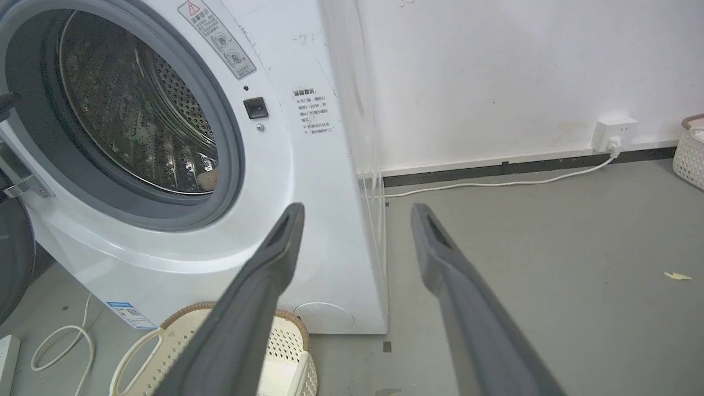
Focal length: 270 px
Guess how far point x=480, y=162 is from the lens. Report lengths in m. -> About 0.850 metres from the camera.
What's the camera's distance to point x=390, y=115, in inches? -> Looks like 31.7 inches.
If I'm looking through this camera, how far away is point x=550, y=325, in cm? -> Close to 49.5 centimetres.
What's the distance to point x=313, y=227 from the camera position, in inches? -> Approximately 14.3 inches.
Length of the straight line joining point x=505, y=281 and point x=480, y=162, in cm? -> Around 40.4 centimetres, point to point.
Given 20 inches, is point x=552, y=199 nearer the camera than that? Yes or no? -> No
